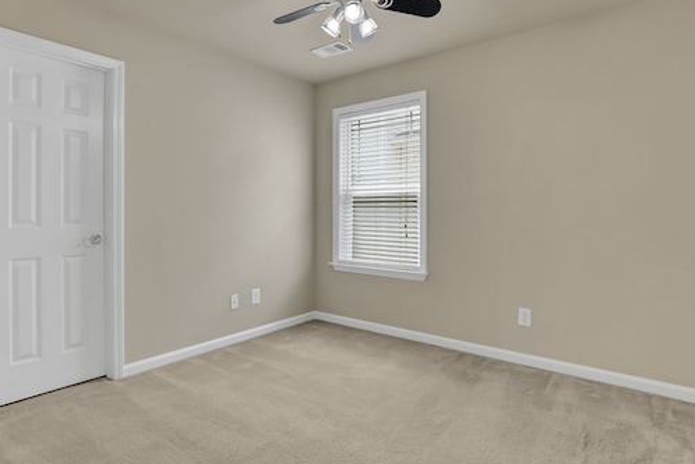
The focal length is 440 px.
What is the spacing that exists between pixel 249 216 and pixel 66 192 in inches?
58.2

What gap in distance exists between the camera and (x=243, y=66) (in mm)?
3881

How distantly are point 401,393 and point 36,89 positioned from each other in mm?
3012

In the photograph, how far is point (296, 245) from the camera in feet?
14.9

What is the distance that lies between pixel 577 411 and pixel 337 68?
3357mm

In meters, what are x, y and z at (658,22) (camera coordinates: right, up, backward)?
(1.97, 1.33, -2.68)

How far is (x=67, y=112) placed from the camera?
2884mm

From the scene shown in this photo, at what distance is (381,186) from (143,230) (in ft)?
6.93

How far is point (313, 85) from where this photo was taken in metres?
4.61

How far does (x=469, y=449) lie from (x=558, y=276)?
1.52 meters

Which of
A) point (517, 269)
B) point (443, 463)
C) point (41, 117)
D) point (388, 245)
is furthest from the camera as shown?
point (388, 245)

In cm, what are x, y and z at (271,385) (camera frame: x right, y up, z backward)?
(-52, -104, -303)

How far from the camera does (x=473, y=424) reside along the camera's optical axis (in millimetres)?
2476

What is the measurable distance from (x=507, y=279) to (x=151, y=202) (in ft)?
9.14

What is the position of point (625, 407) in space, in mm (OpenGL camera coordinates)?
(1669, -1049, -2637)

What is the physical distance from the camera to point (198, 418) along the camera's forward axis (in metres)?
2.57

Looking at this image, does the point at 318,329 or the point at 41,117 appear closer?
the point at 41,117

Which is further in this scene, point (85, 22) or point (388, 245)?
point (388, 245)

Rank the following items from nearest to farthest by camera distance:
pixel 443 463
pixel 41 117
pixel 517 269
pixel 443 463, pixel 41 117, pixel 517 269

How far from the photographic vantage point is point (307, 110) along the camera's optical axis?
4578 millimetres

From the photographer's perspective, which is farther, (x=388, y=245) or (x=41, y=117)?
(x=388, y=245)

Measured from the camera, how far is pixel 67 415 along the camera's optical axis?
2588mm

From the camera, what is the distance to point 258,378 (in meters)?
3.16
